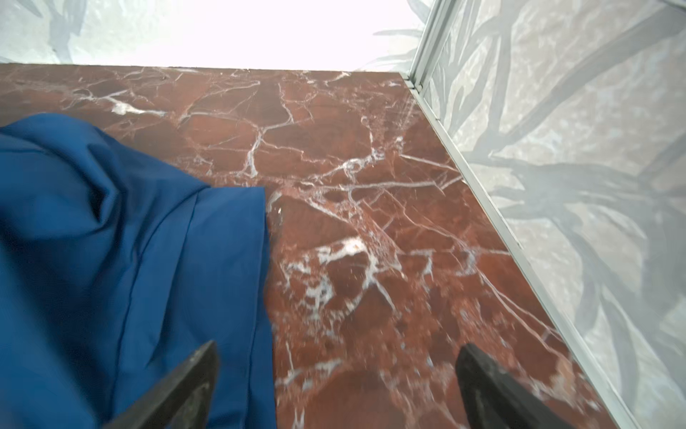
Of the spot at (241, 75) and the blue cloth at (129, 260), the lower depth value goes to the blue cloth at (129, 260).
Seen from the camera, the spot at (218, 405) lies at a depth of 15.0 centimeters.
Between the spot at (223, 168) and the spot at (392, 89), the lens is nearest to the spot at (223, 168).
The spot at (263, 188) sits 24.1 centimeters from the camera.
